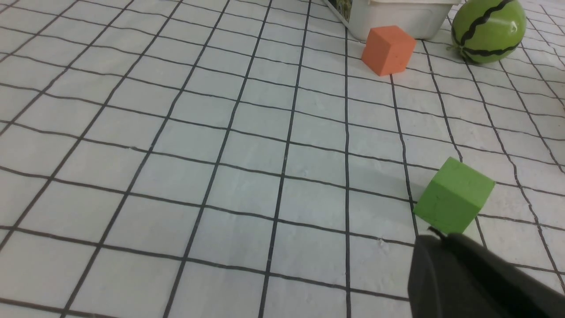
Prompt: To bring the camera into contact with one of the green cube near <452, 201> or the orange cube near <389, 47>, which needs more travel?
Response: the orange cube

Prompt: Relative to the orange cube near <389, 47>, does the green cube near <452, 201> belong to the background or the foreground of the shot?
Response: the foreground

